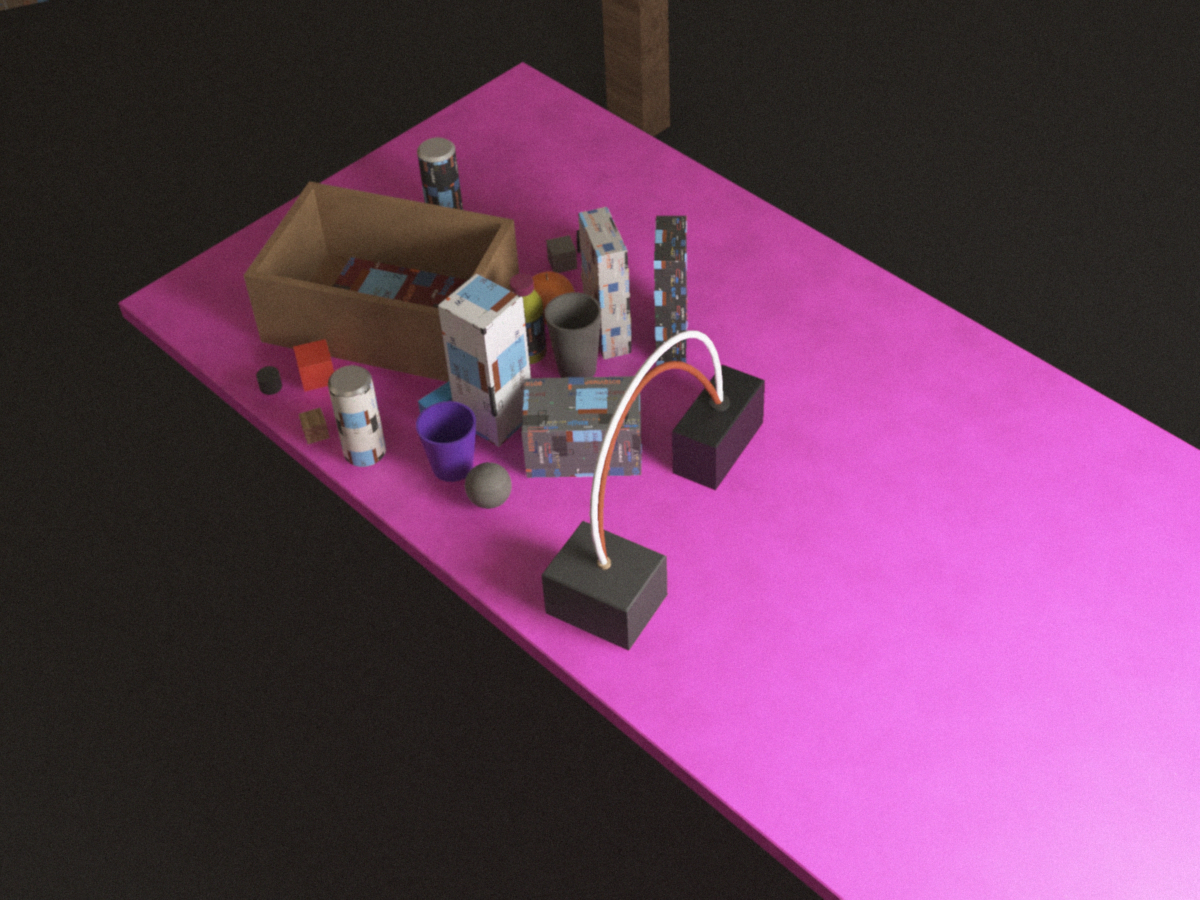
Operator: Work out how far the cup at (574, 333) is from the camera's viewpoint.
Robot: 2.12 m
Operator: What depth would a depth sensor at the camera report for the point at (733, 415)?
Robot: 2.04 m
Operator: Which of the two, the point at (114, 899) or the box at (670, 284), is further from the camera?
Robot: The point at (114, 899)
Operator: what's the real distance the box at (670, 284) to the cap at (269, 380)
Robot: 0.54 m
